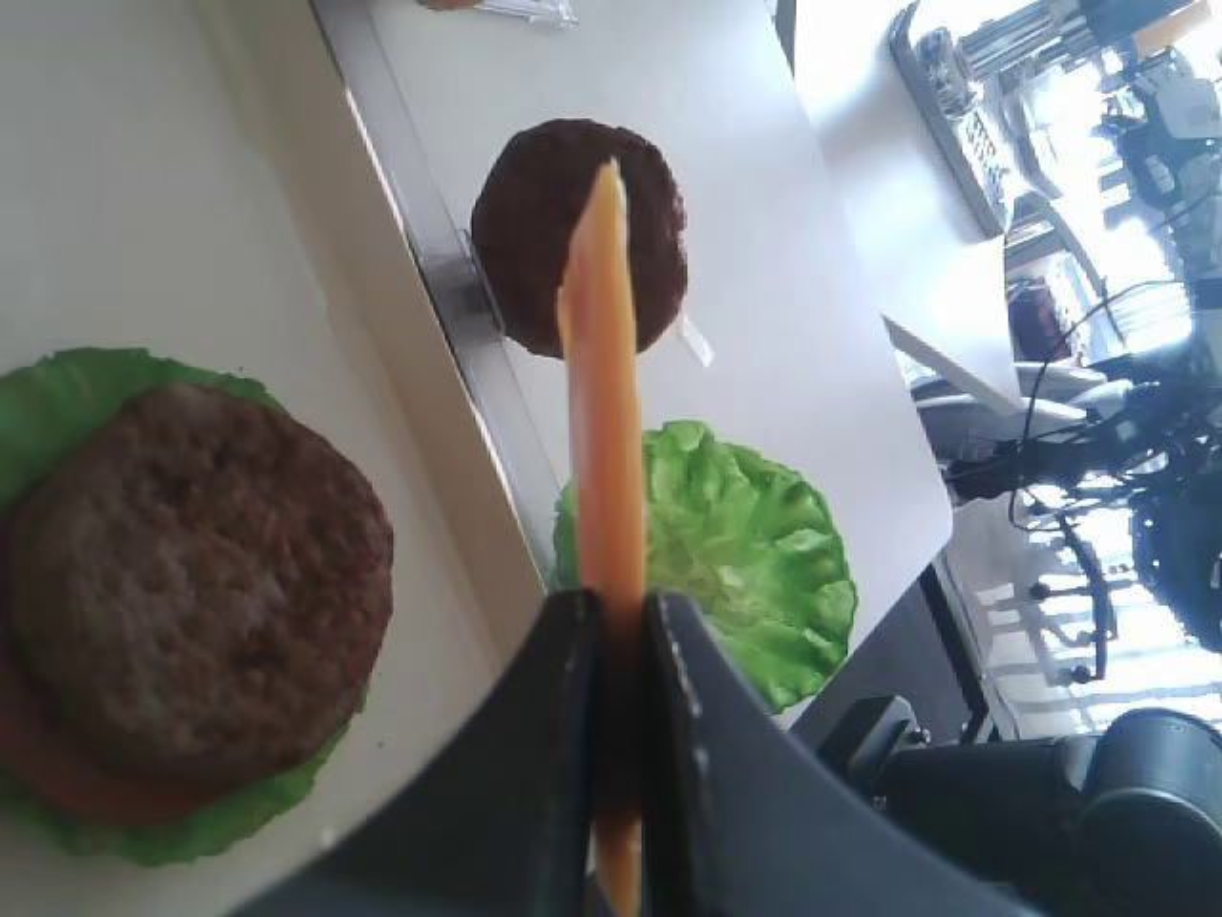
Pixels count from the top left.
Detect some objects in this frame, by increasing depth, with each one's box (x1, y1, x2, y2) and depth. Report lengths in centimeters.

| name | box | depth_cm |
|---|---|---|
| red tomato slice | [0, 562, 227, 827] | 18.3 |
| brown burger patty | [11, 384, 393, 783] | 20.3 |
| green lettuce leaf | [0, 348, 342, 865] | 21.1 |
| brown burger patty | [472, 120, 687, 357] | 32.3 |
| green lettuce leaf | [554, 420, 857, 711] | 32.8 |

